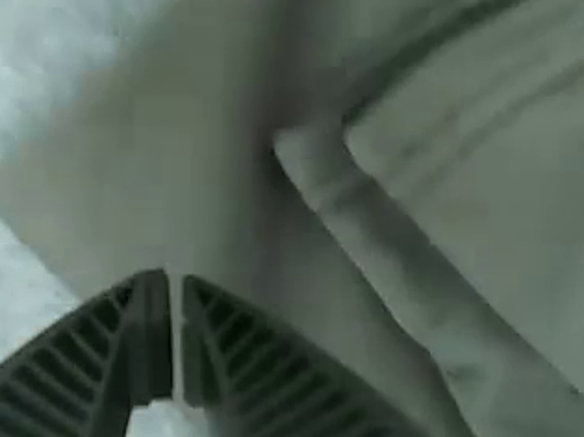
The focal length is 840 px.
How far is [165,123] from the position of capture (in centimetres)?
17.9

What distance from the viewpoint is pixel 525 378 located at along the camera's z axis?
18.6 cm

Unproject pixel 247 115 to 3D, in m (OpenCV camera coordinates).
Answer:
(-0.010, -0.022, 0.179)

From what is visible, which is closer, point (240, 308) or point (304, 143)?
point (240, 308)

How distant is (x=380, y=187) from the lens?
0.591 ft

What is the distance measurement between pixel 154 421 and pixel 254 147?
70mm

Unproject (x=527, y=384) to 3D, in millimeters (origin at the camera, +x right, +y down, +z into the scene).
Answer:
(50, 35, 186)

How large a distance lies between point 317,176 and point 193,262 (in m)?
0.032

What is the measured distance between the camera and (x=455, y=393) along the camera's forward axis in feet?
0.613

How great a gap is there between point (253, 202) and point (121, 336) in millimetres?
71

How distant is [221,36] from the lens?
0.591 ft

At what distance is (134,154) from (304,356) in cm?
8.2

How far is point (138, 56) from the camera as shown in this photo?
0.609 feet

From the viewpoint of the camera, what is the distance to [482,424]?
0.186m

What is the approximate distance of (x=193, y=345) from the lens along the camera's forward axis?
4.82 inches

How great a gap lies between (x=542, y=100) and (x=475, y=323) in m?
0.049

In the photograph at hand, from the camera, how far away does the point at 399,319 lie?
0.607 ft

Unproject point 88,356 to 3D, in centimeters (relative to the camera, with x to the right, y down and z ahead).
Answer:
(-2.7, 1.8, 11.0)

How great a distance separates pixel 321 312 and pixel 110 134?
0.199 feet

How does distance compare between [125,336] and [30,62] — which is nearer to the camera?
[125,336]

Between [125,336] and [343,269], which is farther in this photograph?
[343,269]
